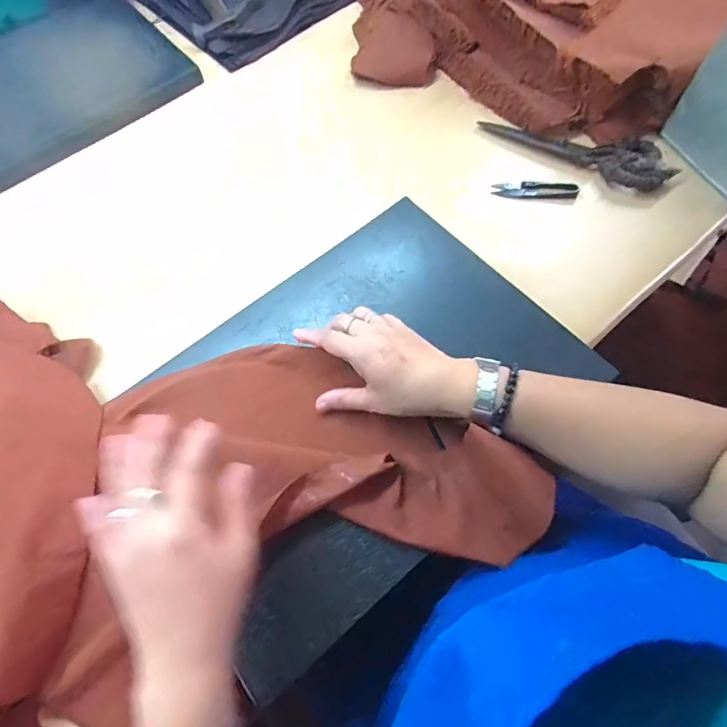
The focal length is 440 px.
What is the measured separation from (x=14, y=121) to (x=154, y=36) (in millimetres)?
231

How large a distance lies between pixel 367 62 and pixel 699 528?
0.657 meters

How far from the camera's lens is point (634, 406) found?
0.337 metres

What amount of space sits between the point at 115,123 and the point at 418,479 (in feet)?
2.073

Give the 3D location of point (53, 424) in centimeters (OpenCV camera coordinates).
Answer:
(-27.9, 5.5, 39.2)

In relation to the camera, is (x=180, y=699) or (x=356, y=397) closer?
(x=180, y=699)

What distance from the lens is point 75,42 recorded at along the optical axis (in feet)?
2.106

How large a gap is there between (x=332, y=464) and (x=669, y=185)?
0.499 meters

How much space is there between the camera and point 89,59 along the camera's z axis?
2.065 ft

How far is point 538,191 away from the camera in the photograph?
525 millimetres

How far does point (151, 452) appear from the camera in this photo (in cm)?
30.0

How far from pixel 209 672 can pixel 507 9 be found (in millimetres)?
726

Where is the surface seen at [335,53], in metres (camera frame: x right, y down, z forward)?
(-0.041, -0.443, 0.624)

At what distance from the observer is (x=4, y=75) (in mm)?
618

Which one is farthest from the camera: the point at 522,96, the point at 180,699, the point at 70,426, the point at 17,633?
the point at 522,96

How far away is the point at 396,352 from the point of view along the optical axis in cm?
37.0

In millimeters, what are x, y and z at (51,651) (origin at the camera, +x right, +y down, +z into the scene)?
(-242, 223, 338)

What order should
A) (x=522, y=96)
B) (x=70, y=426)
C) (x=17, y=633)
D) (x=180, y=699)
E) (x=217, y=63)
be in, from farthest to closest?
(x=217, y=63)
(x=522, y=96)
(x=70, y=426)
(x=17, y=633)
(x=180, y=699)

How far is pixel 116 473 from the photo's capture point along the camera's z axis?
0.980 feet

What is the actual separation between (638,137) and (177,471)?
2.085 feet

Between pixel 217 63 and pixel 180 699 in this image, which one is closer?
pixel 180 699

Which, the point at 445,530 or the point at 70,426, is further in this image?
the point at 70,426

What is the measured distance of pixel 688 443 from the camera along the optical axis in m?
0.316
